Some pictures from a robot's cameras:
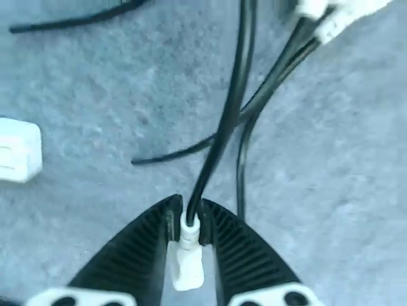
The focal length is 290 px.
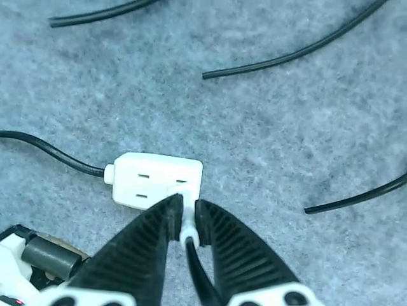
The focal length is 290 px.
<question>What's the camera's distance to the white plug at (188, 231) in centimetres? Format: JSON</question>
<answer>{"value_cm": 11.5}</answer>
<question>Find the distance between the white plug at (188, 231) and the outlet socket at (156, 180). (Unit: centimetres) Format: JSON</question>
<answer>{"value_cm": 5.0}</answer>
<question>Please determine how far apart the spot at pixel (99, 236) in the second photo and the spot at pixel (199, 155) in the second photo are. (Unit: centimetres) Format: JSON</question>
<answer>{"value_cm": 8.6}</answer>
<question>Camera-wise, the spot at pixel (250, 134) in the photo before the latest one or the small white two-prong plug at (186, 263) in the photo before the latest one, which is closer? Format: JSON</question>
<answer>{"value": "small white two-prong plug at (186, 263) in the photo before the latest one"}</answer>
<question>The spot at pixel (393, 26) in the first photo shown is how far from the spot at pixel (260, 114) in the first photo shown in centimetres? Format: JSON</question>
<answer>{"value_cm": 8.0}</answer>
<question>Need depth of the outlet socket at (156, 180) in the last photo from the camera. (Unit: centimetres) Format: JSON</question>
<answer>{"value_cm": 15.7}</answer>
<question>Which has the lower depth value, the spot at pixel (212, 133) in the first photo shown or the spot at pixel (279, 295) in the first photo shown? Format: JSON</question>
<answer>{"value": "spot at pixel (279, 295) in the first photo shown"}</answer>
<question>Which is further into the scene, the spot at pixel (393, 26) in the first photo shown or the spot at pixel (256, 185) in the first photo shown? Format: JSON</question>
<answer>{"value": "spot at pixel (256, 185) in the first photo shown"}</answer>
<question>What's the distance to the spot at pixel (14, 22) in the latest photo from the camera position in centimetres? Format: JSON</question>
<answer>{"value_cm": 16.3}</answer>
